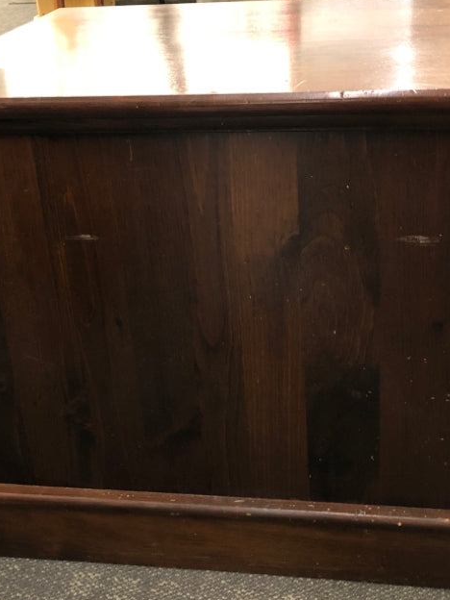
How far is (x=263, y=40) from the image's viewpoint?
3.33 feet

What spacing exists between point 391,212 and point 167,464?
1.41 feet

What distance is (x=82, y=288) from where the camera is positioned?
932mm

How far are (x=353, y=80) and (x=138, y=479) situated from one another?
22.1 inches

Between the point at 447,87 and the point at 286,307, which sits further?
the point at 286,307

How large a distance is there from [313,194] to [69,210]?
0.27 metres

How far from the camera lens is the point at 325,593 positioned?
1018 mm

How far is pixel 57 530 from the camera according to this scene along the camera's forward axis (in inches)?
42.4

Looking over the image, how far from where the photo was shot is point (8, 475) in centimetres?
107

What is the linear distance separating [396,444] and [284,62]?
46 cm

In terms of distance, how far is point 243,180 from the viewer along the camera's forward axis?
83 cm

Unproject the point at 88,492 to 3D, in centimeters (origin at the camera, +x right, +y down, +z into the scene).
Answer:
(-17, 24, 105)

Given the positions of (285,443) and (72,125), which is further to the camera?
(285,443)

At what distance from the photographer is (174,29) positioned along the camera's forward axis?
3.72 feet

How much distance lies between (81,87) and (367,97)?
306mm

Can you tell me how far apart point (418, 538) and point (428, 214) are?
41 centimetres

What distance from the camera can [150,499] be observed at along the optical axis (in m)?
1.03

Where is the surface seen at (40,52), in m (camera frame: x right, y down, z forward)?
(-0.24, -0.33, 1.04)

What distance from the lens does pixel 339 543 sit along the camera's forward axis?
3.31 ft

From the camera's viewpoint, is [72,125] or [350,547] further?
[350,547]

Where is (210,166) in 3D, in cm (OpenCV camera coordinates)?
(-2, -14, 84)
